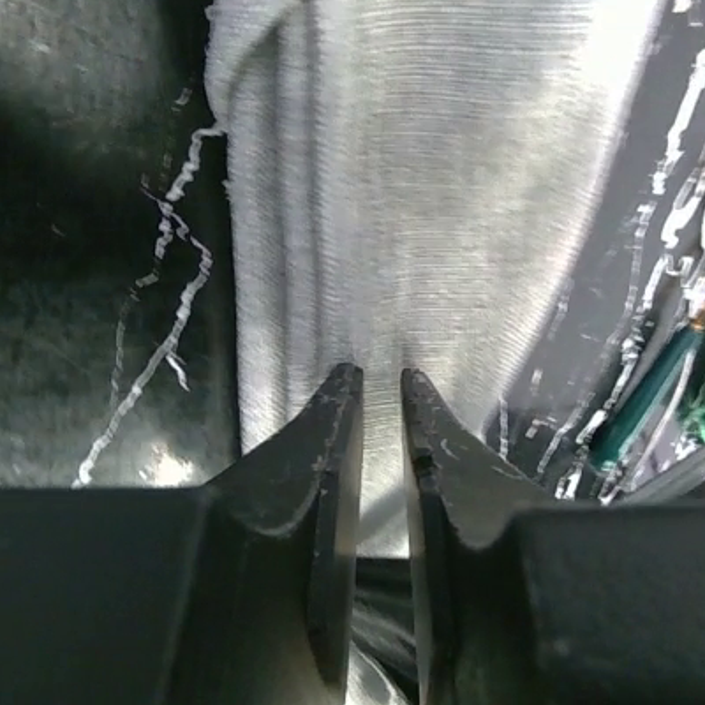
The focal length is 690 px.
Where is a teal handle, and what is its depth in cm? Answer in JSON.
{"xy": [615, 436], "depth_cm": 33.6}
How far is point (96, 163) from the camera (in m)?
0.114
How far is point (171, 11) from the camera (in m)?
0.113
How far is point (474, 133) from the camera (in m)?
0.154
